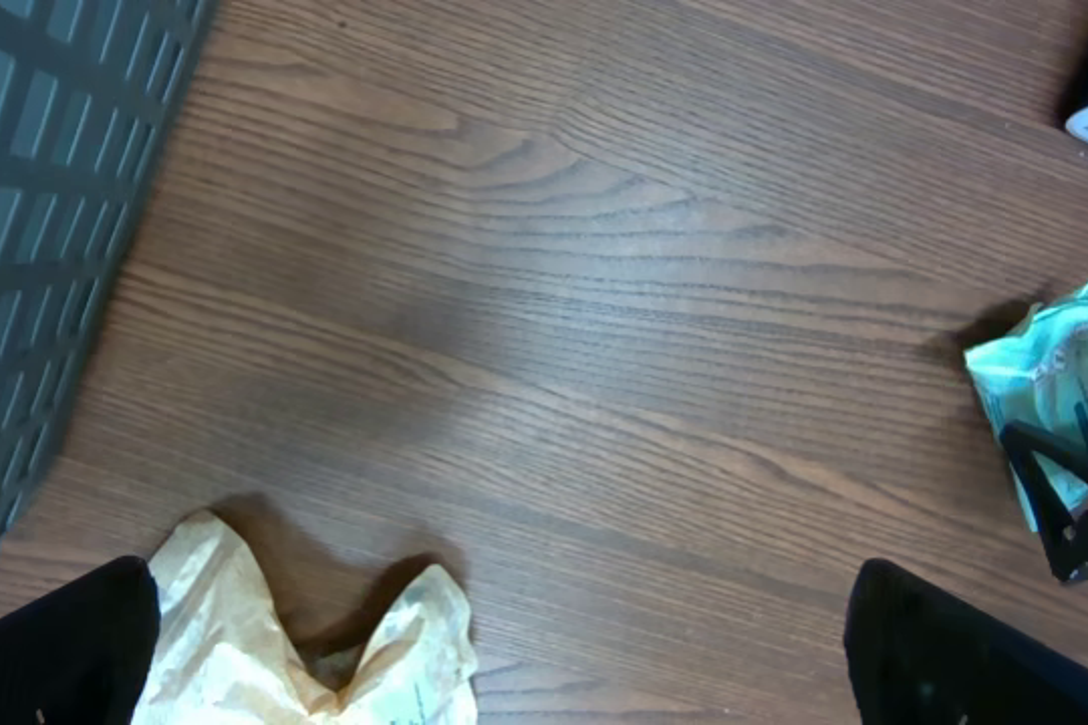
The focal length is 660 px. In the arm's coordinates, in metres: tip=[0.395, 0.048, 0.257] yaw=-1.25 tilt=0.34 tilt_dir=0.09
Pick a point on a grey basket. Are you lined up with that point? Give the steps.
Grey basket: at (13, 93)
Spot straight below the gripper: (455, 366)
Error right in the image ≈ -0.128 m
Error up in the image ≈ 0.099 m
Image right, in the arm's axes = (cos(yaw), sin(yaw)) = (cos(-1.25), sin(-1.25)) = (0.315, -0.949)
Image up, in the arm's axes = (-sin(yaw), cos(yaw)) = (0.949, 0.315)
Move = error right × image right + error up × image up = -0.128 × (0.315, -0.949) + 0.099 × (0.949, 0.315) = (0.054, 0.153) m
Target = tip + move = (0.395, 0.048) + (0.054, 0.153) = (0.449, 0.201) m
Distance to move = √(0.054² + 0.153²) = 0.162 m
Lined up (within 0.02 m)? 0.162 ≥ 0.02, so no
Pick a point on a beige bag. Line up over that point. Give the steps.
Beige bag: at (228, 673)
Spot straight below the gripper: (455, 366)
Error right in the image ≈ -0.110 m
Error up in the image ≈ -0.141 m
Image right, in the arm's axes = (cos(yaw), sin(yaw)) = (cos(-1.25), sin(-1.25)) = (0.315, -0.949)
Image up, in the arm's axes = (-sin(yaw), cos(yaw)) = (0.949, 0.315)
Move = error right × image right + error up × image up = -0.110 × (0.315, -0.949) + (-0.141) × (0.949, 0.315) = (-0.168, 0.060) m
Target = tip + move = (0.395, 0.048) + (-0.168, 0.060) = (0.227, 0.108) m
Distance to move = √((-0.168)² + 0.060²) = 0.178 m
Lined up already (within 0.02 m)? 0.178 ≥ 0.02, so no
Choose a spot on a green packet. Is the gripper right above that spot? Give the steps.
Green packet: at (1042, 371)
Spot straight below the gripper: (455, 366)
Error right in the image ≈ 0.312 m
Error up in the image ≈ 0.001 m
Image right, in the arm's axes = (cos(yaw), sin(yaw)) = (cos(-1.25), sin(-1.25)) = (0.315, -0.949)
Image up, in the arm's axes = (-sin(yaw), cos(yaw)) = (0.949, 0.315)
Move = error right × image right + error up × image up = 0.312 × (0.315, -0.949) + 0.001 × (0.949, 0.315) = (0.099, -0.296) m
Target = tip + move = (0.395, 0.048) + (0.099, -0.296) = (0.494, -0.248) m
Distance to move = √(0.099² + (-0.296)²) = 0.312 m
Lined up (within 0.02 m)? 0.312 ≥ 0.02, so no
